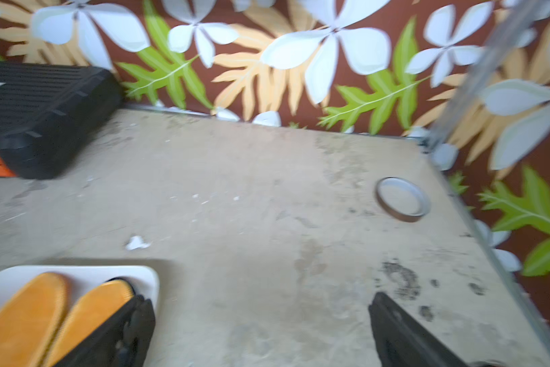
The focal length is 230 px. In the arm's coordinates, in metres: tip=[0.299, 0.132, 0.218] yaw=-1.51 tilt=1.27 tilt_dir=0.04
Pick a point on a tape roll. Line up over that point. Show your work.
Tape roll: pixel (398, 182)
Spot straight below the gripper: below the image
Error right in the image ~ 0.281 m
Error up in the image ~ 0.277 m
Image right, in the arm's axes = (cos(yaw), sin(yaw)) = (cos(-1.51), sin(-1.51)) = (0.061, -0.998)
Image up, in the arm's axes = (-sin(yaw), cos(yaw)) = (0.998, 0.061)
Move = error right * image right + error up * image up = 0.281 * (0.061, -0.998) + 0.277 * (0.998, 0.061) = (0.294, -0.264) m
Target = tip + move = (0.299, 0.132) + (0.294, -0.264) = (0.593, -0.132) m
Length of the move = sqrt(0.294**2 + (-0.264)**2) = 0.395 m
Lined up to begin with (within 0.02 m)? 0.395 >= 0.02, so no
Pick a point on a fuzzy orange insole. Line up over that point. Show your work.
Fuzzy orange insole: pixel (3, 354)
Spot straight below the gripper: below the image
Error right in the image ~ -0.229 m
Error up in the image ~ 0.009 m
Image right, in the arm's axes = (cos(yaw), sin(yaw)) = (cos(-1.51), sin(-1.51)) = (0.061, -0.998)
Image up, in the arm's axes = (-sin(yaw), cos(yaw)) = (0.998, 0.061)
Move = error right * image right + error up * image up = -0.229 * (0.061, -0.998) + 0.009 * (0.998, 0.061) = (-0.005, 0.229) m
Target = tip + move = (0.299, 0.132) + (-0.005, 0.229) = (0.294, 0.361) m
Length of the move = sqrt((-0.005)**2 + 0.229**2) = 0.229 m
Lined up to begin with (within 0.02 m)? 0.229 >= 0.02, so no
